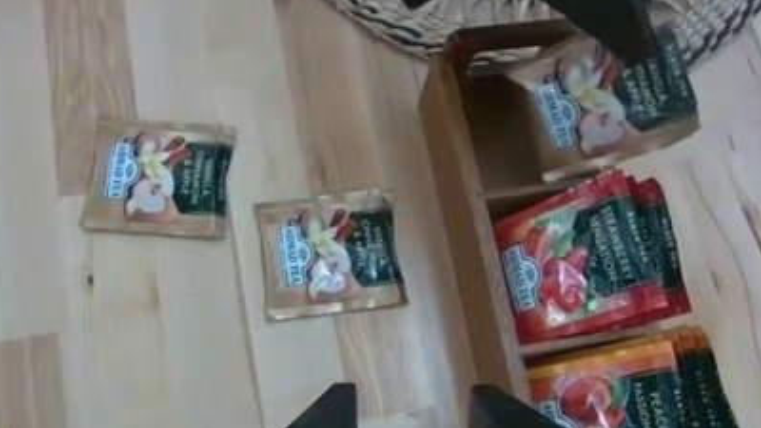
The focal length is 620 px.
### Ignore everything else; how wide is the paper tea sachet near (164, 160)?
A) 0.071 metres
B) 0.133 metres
A)

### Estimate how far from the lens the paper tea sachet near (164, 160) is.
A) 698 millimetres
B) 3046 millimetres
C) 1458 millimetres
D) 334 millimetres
D)

